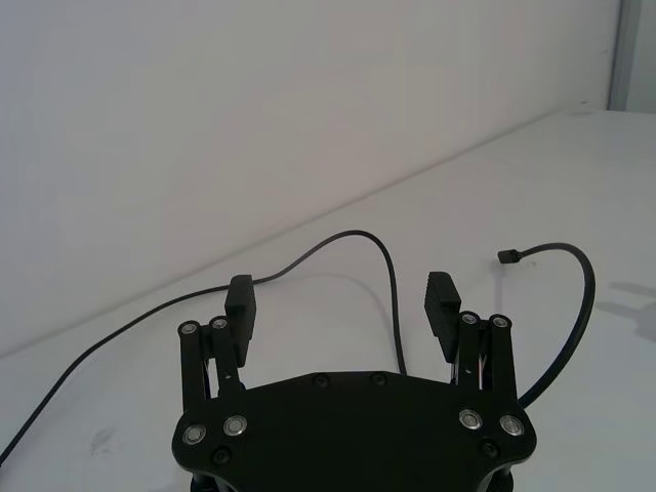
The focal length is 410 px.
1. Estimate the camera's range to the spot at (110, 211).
It's roughly 41.8 centimetres from the lens.
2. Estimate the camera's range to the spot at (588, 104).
It's roughly 82.3 centimetres from the lens.
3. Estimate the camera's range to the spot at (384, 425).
It's roughly 10.3 centimetres from the lens.
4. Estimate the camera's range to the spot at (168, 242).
It's roughly 46.6 centimetres from the lens.
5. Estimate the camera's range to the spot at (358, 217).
It's roughly 53.1 centimetres from the lens.
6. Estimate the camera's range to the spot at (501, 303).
It's roughly 33.5 centimetres from the lens.
